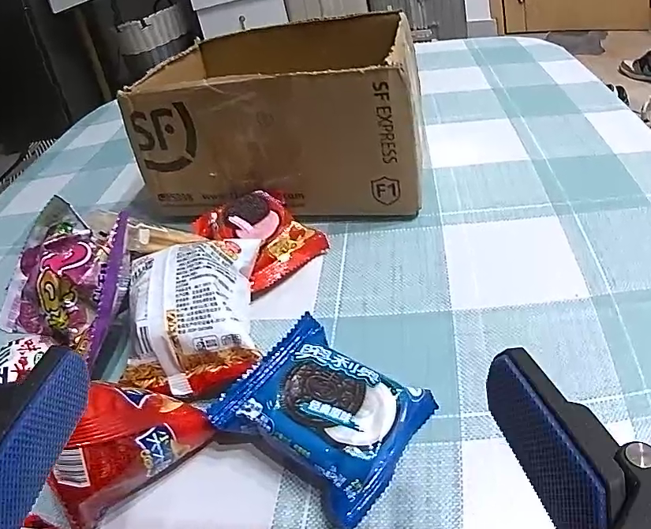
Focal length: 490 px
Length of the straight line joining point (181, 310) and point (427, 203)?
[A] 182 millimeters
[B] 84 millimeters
[A]
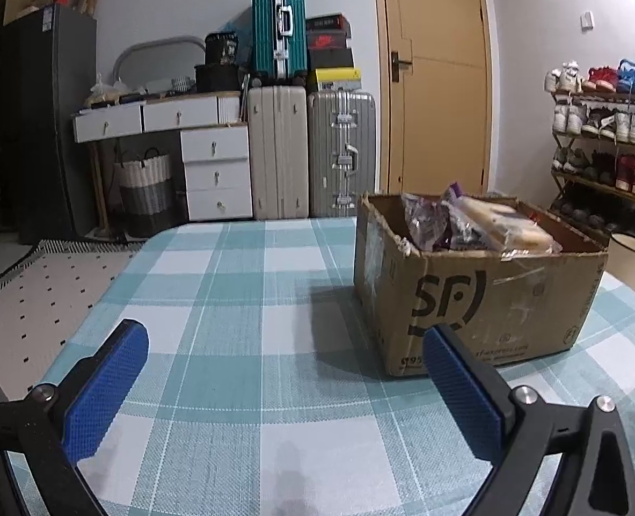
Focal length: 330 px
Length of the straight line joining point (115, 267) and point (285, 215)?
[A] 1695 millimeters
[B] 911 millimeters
[B]
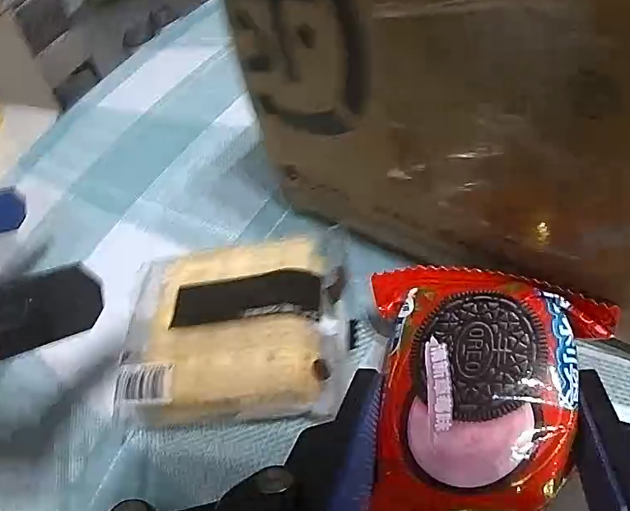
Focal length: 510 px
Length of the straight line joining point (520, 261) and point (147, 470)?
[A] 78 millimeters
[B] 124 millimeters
[B]
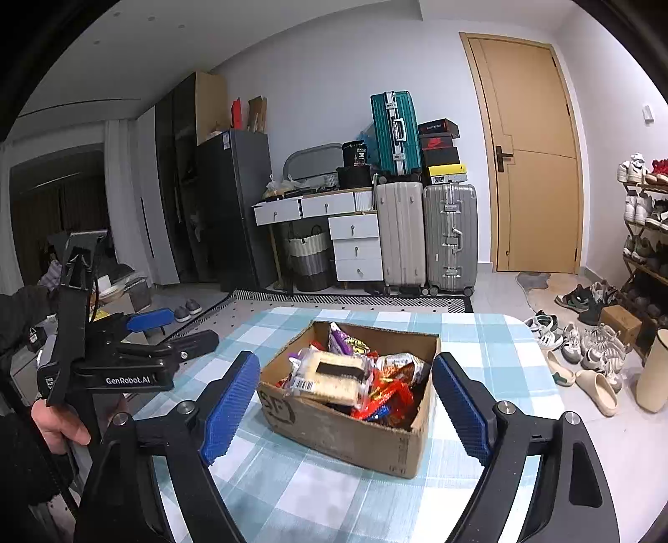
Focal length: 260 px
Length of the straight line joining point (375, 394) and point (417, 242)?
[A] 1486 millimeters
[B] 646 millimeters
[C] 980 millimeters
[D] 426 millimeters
[A]
